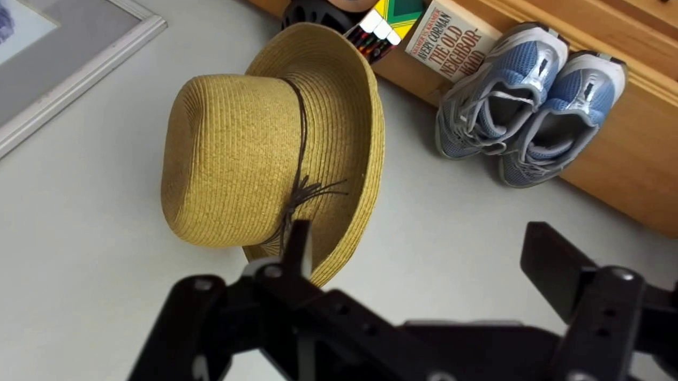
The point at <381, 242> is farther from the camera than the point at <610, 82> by 15.3 cm.
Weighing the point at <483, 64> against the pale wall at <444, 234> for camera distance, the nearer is the point at <483, 64>.
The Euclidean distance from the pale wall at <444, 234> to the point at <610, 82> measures 30.8 cm.
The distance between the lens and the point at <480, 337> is 9.2 cm.
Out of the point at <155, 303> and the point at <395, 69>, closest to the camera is the point at <155, 303>.
